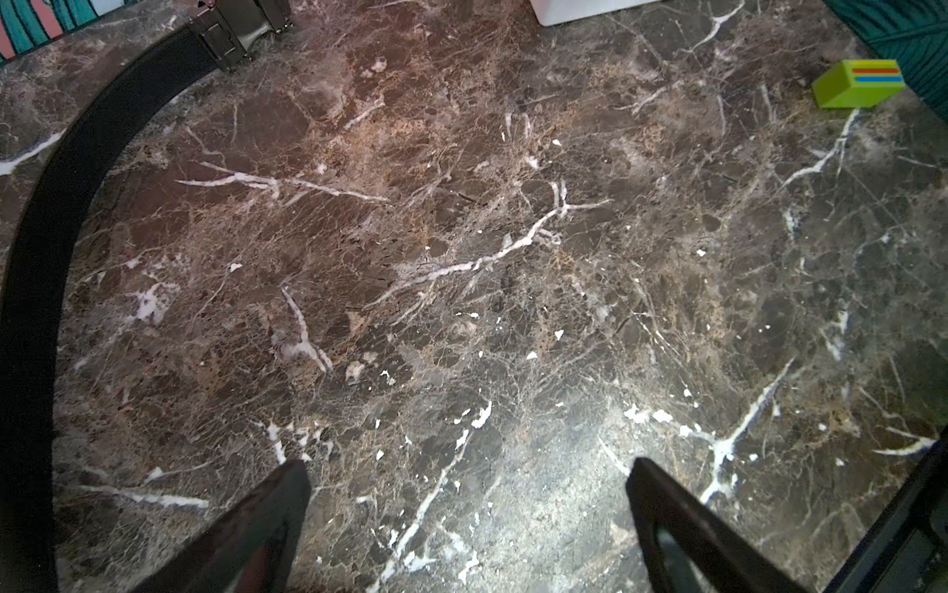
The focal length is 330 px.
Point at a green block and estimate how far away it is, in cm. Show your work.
Pixel: (855, 84)
Opposite edges: (858, 60), (858, 107)
Size in pixels = 107 − 60 = 47 px
Physical size ≈ 4.3 cm
Distance = focal length × physical size / size in pixels = 330 × 4.3 / 47 = 30.2 cm
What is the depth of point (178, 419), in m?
0.238
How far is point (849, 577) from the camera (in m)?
0.252
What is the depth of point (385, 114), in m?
0.300
